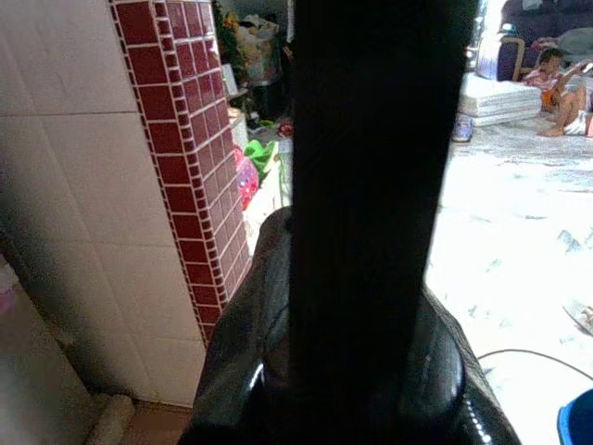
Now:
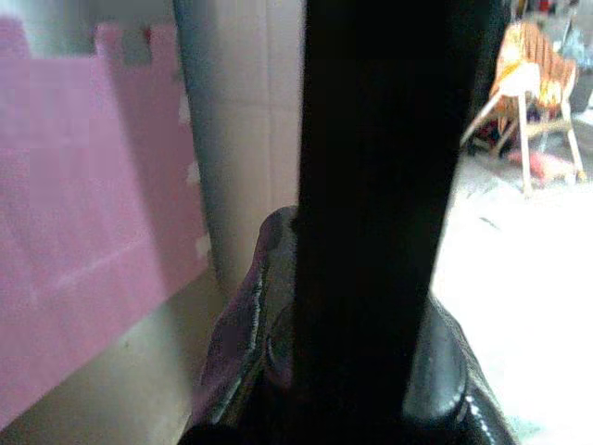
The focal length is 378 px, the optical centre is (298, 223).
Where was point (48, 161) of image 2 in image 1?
out of view
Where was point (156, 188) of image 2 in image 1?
out of view
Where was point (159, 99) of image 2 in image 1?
out of view
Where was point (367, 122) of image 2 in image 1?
on the gripper
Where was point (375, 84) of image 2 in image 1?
on the gripper
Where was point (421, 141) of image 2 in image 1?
on the gripper
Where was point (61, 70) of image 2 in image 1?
out of view
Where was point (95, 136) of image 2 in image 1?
out of view
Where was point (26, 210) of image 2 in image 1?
out of view
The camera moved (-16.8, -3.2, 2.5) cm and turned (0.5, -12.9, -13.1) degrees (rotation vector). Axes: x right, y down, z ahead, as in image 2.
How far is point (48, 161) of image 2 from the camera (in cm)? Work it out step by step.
Match in image 1: out of view, so can't triangulate
Depth by eye ~ 41.8 cm
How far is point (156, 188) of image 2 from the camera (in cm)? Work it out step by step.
Match in image 1: out of view, so can't triangulate
Depth by eye ~ 56.4 cm
